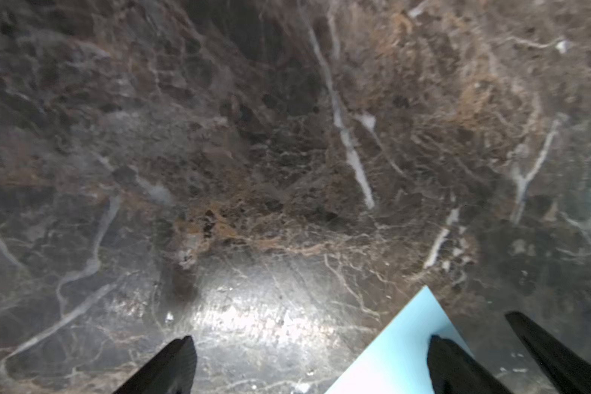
Where does the square paper near column 380, row 378 sit laterally compared with the fingertips? Answer in a sentence.
Laterally, the square paper near column 380, row 378 lies away from the gripper tips by 42 mm to the right.
Please tell me if, in the camera image, the end effector must shift up or down to be aimed at the square paper near column 380, row 378. Answer in a sentence.
For the fingers to point right at the square paper near column 380, row 378, the wrist-cam view says move down.
what's the forward distance to the square paper near column 380, row 378 from the fingertips along the gripper's axis
Answer in a sentence.
To be level with the square paper near column 380, row 378, the gripper must still advance 32 mm.
